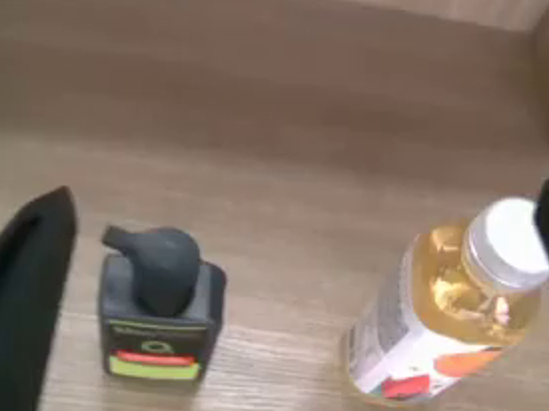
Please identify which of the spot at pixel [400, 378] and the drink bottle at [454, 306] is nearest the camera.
The drink bottle at [454, 306] is nearer the lens.
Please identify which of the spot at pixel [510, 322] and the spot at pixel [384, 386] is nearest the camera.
The spot at pixel [510, 322] is nearer the lens.
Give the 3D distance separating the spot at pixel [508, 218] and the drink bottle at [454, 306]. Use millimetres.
It's about 50 mm.
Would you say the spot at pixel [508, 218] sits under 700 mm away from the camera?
Yep
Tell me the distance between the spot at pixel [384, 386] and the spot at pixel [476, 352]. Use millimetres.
approx 90 mm
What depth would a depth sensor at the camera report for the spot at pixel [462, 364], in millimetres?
The depth is 344 mm.
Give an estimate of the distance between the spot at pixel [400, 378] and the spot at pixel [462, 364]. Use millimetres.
Estimated: 52 mm.
